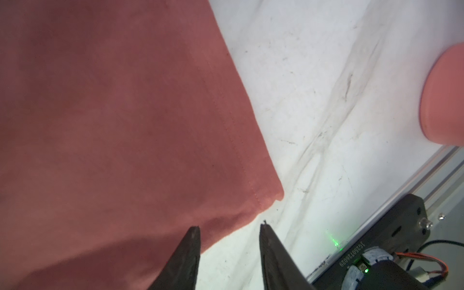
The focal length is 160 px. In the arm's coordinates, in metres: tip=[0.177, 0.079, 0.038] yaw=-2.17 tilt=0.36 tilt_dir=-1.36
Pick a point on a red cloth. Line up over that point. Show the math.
Red cloth: pixel (134, 156)
Where the gripper would land: (220, 207)
Gap right in the picture ≈ -0.053 m
Gap up in the picture ≈ 0.041 m
Picture right, in the arm's axes = (cos(yaw), sin(yaw)) = (cos(-2.17), sin(-2.17)) = (-0.564, -0.826)
Picture up, in the arm's axes = (-sin(yaw), cos(yaw)) = (0.826, -0.564)
Move = gap right × picture right + gap up × picture up = -0.053 × (-0.564, -0.826) + 0.041 × (0.826, -0.564) = (0.064, 0.021) m
New position = tip + move = (0.177, 0.079) + (0.064, 0.021) = (0.241, 0.100) m
Distance to move = √(0.064² + 0.021²) = 0.067 m
Lined up already (within 0.02 m)? 0.067 ≥ 0.02, so no
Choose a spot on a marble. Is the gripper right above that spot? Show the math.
Marble: pixel (334, 61)
Where the gripper would land: (220, 207)
Gap right in the picture ≈ 0.091 m
Gap up in the picture ≈ 0.102 m
Picture right, in the arm's axes = (cos(yaw), sin(yaw)) = (cos(-2.17), sin(-2.17)) = (-0.564, -0.826)
Picture up, in the arm's axes = (-sin(yaw), cos(yaw)) = (0.826, -0.564)
Move = gap right × picture right + gap up × picture up = 0.091 × (-0.564, -0.826) + 0.102 × (0.826, -0.564) = (0.033, -0.133) m
New position = tip + move = (0.177, 0.079) + (0.033, -0.133) = (0.210, -0.054) m
Distance to move = √(0.033² + (-0.133)²) = 0.137 m
Lined up (within 0.02 m)? 0.137 ≥ 0.02, so no
